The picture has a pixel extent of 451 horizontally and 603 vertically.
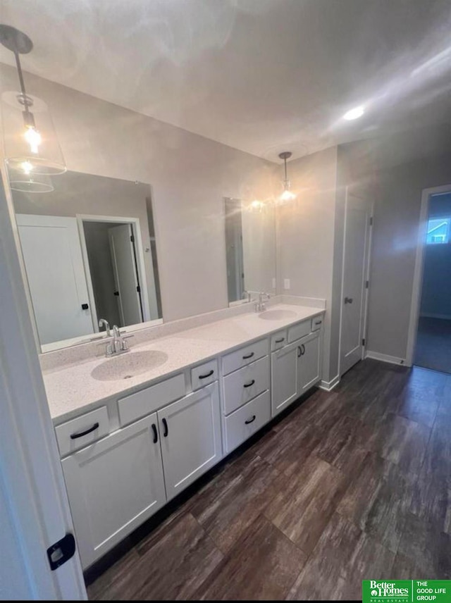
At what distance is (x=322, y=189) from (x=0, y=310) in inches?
102

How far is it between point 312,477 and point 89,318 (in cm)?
174

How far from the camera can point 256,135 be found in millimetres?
1981

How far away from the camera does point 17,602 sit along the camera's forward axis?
1.11ft

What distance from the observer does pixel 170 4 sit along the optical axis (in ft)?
3.15

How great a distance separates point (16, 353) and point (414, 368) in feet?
12.3

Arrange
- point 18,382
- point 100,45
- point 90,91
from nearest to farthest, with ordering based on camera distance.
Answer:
1. point 18,382
2. point 100,45
3. point 90,91

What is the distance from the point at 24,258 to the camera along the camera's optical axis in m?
1.28

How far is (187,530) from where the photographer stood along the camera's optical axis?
4.41ft

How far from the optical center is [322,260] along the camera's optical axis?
248 cm

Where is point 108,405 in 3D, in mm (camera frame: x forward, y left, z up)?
(1124, 522, -465)

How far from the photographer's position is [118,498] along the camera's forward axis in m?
1.18

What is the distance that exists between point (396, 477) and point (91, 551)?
177 cm

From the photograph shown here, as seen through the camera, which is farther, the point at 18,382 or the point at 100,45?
the point at 100,45

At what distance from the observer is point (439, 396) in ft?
8.07

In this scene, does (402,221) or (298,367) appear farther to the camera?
(402,221)

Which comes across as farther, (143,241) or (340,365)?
(340,365)

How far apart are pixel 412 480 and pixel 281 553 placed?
1004 millimetres

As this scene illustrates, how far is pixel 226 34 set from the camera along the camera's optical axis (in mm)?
1092

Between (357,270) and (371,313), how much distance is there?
2.47 feet

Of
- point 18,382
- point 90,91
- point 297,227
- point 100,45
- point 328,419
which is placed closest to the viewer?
point 18,382

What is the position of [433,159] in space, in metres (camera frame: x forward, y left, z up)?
(2.66, -2.20, 1.51)

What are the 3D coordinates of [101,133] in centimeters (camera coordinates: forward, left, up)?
(148, 73, 99)
